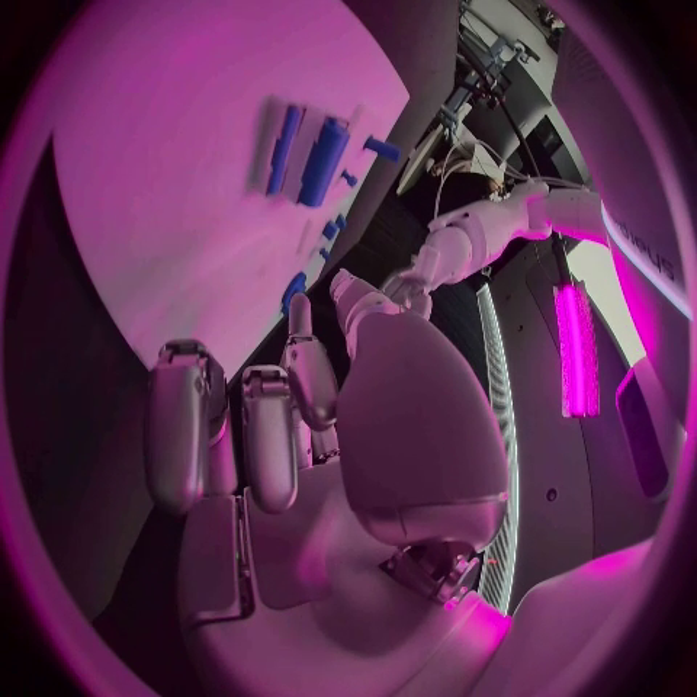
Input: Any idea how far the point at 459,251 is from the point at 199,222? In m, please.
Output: Approximately 0.368 m
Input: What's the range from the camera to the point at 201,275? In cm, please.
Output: Approximately 11.8 cm
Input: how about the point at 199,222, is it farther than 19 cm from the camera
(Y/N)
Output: N
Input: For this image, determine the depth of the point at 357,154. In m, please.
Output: Approximately 0.202 m
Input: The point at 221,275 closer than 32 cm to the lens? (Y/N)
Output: Y
